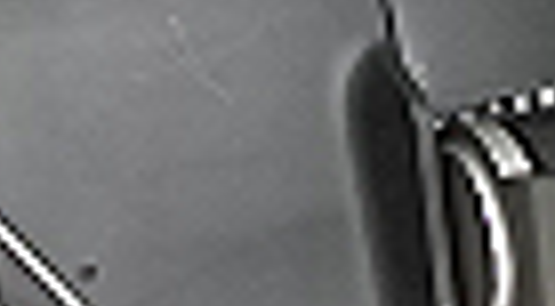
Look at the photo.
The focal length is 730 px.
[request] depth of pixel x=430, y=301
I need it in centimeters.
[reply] Close to 39.5 cm.
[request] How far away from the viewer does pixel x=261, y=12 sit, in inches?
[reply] That's 16.4 in.
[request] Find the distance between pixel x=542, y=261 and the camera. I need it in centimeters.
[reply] Looks like 32.4 cm.
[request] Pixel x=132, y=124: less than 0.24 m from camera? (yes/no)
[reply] No.
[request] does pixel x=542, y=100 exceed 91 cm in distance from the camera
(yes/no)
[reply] No.
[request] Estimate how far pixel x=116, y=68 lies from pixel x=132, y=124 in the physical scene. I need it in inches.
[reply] They're about 1.2 in apart.
